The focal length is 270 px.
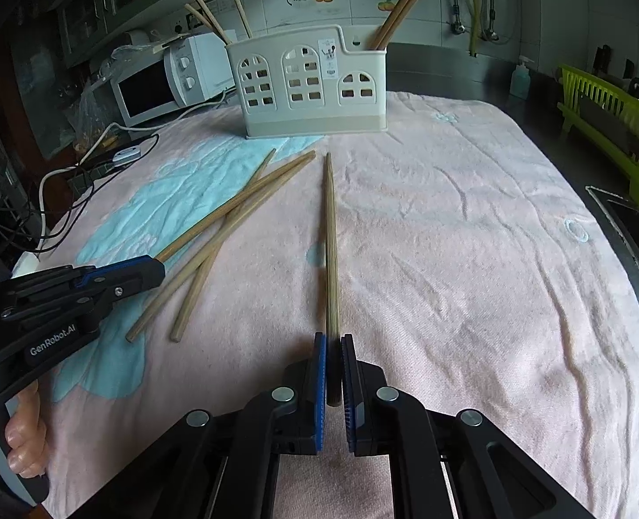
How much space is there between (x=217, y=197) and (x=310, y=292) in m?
0.154

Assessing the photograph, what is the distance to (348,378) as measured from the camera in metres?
0.086

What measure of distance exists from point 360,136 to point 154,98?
0.873 meters

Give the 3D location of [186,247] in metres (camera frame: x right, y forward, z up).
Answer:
(-0.109, 0.205, 0.011)

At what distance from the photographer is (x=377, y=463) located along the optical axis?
0.297ft

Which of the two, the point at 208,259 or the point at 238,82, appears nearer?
the point at 208,259

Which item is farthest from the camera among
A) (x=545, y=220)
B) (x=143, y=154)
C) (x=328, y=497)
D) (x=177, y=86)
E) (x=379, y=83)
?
(x=177, y=86)

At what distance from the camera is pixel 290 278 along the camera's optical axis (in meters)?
0.169

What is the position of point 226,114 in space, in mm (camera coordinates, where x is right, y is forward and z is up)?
(-197, 495, 306)

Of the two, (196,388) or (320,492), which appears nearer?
(320,492)

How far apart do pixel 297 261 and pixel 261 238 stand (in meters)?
0.039

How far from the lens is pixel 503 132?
1.033 ft

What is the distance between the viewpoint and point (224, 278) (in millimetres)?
177

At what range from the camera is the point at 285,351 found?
136mm

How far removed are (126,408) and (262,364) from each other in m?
0.096

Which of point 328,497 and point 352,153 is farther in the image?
point 352,153

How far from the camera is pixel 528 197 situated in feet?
0.649

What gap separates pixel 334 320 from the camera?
0.440 feet

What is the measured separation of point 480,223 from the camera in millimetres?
181

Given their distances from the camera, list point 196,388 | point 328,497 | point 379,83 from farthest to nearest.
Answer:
1. point 379,83
2. point 196,388
3. point 328,497

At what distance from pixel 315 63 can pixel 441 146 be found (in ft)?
0.576

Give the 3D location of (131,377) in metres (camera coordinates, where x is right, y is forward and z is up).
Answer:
(-0.120, 0.132, -0.072)

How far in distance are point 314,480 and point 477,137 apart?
392 millimetres
